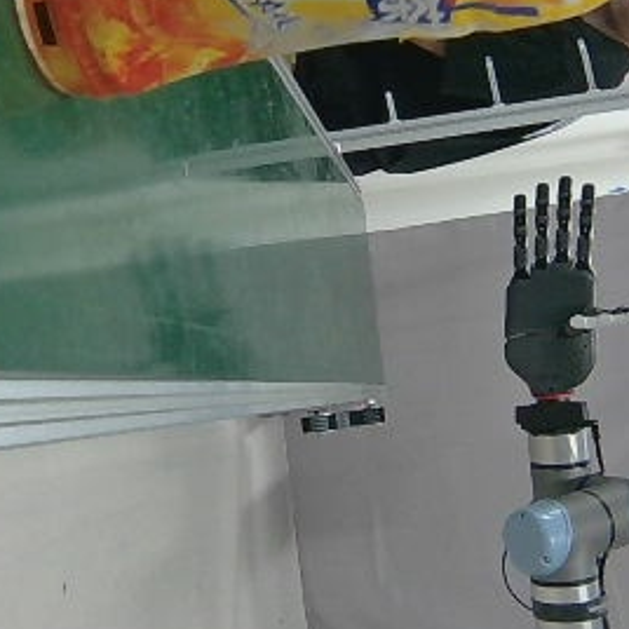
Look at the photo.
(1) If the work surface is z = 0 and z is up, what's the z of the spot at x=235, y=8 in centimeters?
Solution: 7 cm
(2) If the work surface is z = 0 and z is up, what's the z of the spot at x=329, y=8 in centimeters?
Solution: 9 cm
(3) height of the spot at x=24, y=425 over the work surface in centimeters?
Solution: 0 cm
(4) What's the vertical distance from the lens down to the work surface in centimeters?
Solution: 12 cm
